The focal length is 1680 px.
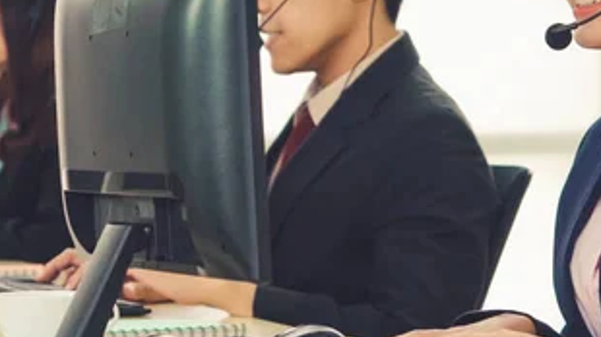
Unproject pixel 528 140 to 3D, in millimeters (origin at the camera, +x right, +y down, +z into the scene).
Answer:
(823, -101, 6074)

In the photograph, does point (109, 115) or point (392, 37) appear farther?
point (392, 37)

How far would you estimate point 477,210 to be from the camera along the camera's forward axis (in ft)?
8.45

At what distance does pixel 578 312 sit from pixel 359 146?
73cm

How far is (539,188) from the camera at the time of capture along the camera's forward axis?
6122 mm

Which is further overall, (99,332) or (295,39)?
(295,39)

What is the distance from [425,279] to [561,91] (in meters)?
3.74

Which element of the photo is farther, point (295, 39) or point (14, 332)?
point (295, 39)

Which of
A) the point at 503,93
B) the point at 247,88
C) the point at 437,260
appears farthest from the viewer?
the point at 503,93

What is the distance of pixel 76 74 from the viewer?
1.86 meters

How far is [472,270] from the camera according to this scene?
253 centimetres

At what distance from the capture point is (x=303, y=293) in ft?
8.21

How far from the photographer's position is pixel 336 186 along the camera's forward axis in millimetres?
2642

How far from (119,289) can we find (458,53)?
4413 mm

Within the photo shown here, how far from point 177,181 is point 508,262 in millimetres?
4522

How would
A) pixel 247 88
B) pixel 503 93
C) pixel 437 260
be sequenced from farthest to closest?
pixel 503 93, pixel 437 260, pixel 247 88

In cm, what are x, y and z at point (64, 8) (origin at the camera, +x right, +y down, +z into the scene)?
(-27, -18, 191)

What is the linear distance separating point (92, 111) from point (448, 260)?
847mm

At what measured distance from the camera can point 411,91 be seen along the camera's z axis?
2711mm

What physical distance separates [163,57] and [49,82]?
217 cm

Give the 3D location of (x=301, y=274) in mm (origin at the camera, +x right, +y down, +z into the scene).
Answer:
(2, 167, 2665)

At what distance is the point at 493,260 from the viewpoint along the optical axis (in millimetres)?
2653

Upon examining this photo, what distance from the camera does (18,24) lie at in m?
3.84
